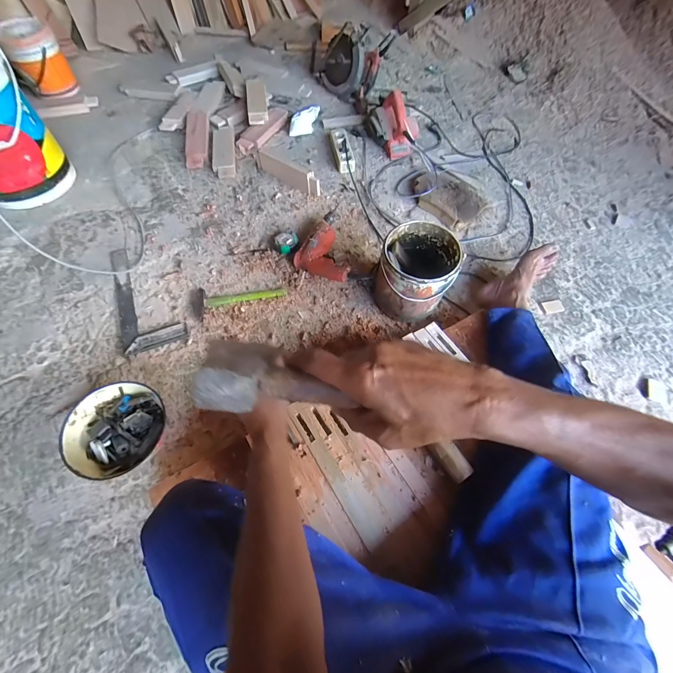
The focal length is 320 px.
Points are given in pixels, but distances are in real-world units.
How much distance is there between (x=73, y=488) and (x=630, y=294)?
1.47 meters

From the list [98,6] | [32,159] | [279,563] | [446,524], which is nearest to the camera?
[279,563]

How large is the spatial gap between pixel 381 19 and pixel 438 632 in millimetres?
2295

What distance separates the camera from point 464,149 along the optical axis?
3.852 ft

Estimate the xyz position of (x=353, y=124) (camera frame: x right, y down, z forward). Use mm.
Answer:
(65, -821, 1224)

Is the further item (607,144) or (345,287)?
(607,144)

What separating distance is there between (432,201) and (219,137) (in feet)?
2.64

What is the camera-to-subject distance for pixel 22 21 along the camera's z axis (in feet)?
3.74

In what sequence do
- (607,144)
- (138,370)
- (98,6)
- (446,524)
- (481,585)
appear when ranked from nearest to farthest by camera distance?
1. (481,585)
2. (446,524)
3. (138,370)
4. (607,144)
5. (98,6)

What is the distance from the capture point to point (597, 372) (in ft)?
2.58

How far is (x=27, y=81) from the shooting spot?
4.005ft

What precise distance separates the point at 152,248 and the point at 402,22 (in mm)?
1657

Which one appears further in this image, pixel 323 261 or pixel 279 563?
pixel 323 261

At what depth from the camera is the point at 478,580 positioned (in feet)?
1.33

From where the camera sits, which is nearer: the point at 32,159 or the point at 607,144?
the point at 32,159

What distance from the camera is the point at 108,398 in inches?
26.25

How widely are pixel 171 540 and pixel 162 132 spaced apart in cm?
138.0

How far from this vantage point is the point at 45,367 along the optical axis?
2.494ft

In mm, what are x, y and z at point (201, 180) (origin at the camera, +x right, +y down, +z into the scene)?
(-465, -539, 1088)

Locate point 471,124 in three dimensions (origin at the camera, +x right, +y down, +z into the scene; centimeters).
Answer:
(53.0, -83.1, 123.7)

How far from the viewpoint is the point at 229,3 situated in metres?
1.52

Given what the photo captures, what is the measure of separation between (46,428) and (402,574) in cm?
77.8

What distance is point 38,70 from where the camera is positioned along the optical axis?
46.32 inches
